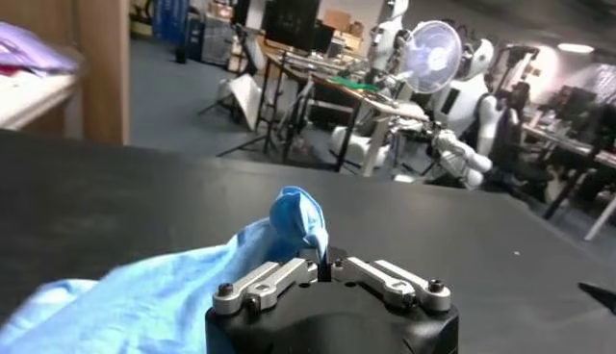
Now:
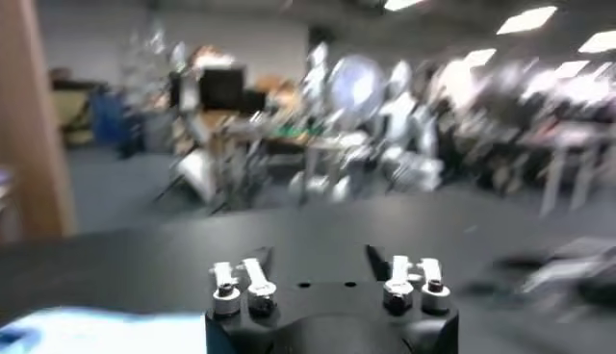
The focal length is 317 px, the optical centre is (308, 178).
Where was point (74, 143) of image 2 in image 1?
[136, 35]
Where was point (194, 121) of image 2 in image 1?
[254, 42]
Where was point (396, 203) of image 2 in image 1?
[441, 196]
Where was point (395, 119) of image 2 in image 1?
[463, 98]
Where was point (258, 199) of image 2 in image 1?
[297, 139]
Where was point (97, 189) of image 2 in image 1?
[150, 88]
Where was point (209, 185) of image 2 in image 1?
[254, 111]
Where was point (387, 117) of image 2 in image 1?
[456, 93]
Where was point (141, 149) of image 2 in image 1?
[198, 57]
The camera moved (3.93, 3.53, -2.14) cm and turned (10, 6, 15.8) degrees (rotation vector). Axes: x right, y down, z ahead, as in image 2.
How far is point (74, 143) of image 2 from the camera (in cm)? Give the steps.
Same point in image 1: (136, 35)
Lens distortion: small
Corrected for the turn = (136, 35) rotated by (-10, -6, -15.8) degrees = (74, 146)
Parallax in y = 146 - 143 = 3 px, too small to triangulate
Depth ≈ 598.6 cm
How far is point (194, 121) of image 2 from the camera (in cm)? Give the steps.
Same point in image 1: (254, 42)
Lens distortion: small
Corrected for the turn = (254, 42) rotated by (-10, -6, -15.8) degrees = (196, 123)
Parallax in x = 196 - 194 = 2 px, too small to triangulate
Depth ≈ 354.0 cm
